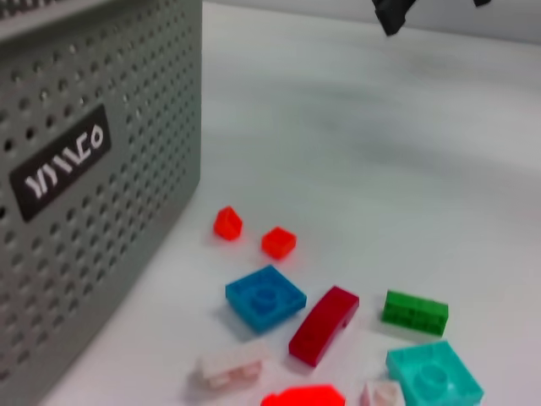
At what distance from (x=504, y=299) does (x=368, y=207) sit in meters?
0.108

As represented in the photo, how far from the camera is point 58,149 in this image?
191 mm

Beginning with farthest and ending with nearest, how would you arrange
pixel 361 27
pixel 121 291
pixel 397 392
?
pixel 361 27 > pixel 121 291 > pixel 397 392

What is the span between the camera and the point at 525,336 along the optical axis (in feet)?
0.895

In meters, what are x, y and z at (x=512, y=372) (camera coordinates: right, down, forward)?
(0.120, 0.081, 0.253)

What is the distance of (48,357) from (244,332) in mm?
94

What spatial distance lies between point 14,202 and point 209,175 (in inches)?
8.82

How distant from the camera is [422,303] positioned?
0.886ft

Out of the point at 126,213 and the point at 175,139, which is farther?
the point at 175,139

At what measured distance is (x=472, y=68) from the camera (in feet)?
2.080

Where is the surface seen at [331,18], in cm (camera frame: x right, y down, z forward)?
(10.4, -29.5, 81.2)

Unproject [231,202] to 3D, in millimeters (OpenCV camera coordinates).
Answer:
(-24, -3, 365)

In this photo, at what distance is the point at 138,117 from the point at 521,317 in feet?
0.751

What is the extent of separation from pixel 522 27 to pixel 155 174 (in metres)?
0.677

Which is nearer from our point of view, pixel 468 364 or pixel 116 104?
pixel 116 104

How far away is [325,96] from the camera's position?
1.769ft

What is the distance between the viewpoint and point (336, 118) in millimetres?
493

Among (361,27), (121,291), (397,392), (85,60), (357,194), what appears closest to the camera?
(85,60)

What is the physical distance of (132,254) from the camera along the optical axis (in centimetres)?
26.6

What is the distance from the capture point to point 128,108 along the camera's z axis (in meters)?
0.233

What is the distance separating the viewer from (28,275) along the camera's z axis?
7.47 inches

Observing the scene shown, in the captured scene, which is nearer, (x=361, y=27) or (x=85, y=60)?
(x=85, y=60)

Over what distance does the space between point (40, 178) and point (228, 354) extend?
0.112 metres
